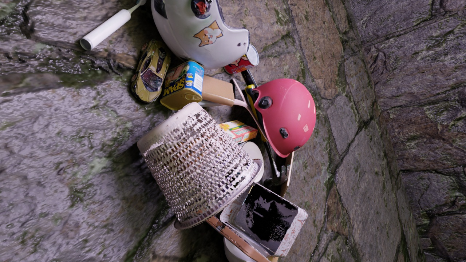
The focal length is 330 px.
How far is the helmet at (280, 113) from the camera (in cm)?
96.2
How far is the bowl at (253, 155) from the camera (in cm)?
93.1
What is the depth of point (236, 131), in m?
0.894
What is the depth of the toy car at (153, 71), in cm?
75.2
